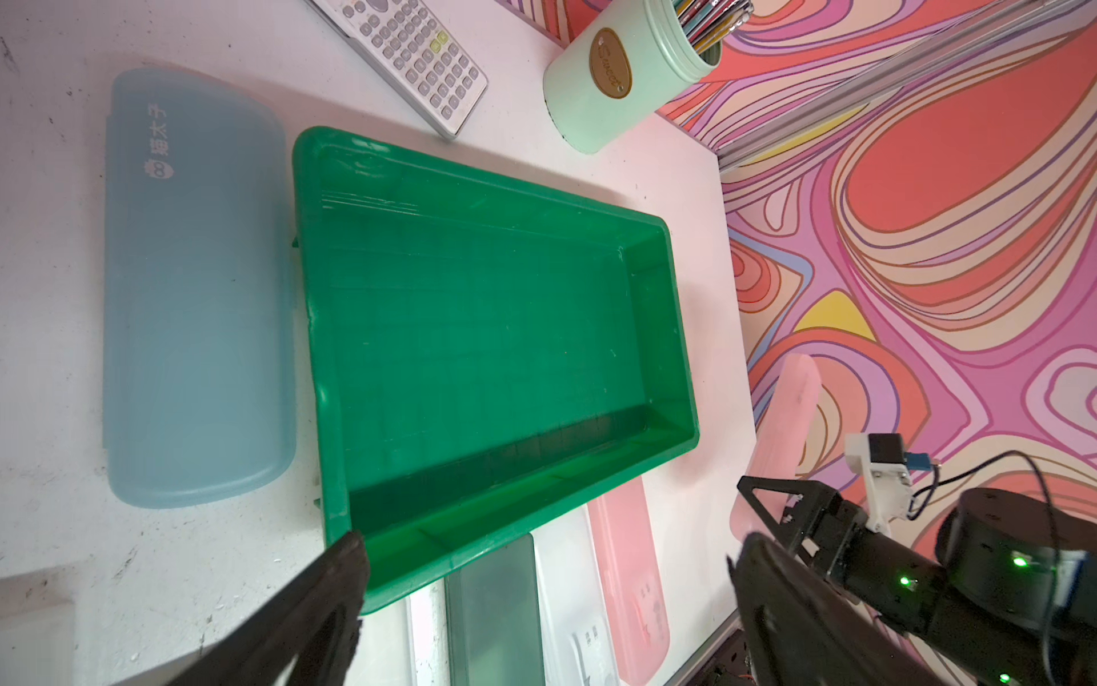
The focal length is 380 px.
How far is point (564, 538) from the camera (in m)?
0.362
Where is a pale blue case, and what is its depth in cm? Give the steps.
Position in the image: (200, 432)
Endpoints: (199, 76), (199, 502)
Size in pixels = 502 - 76 = 426 px
True size ~ 21.7 cm
Distance from the camera = focal length * true size / size in pixels = 380 * 21.7 / 426 = 19.4 cm
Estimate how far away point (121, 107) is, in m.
0.193
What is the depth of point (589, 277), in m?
0.430
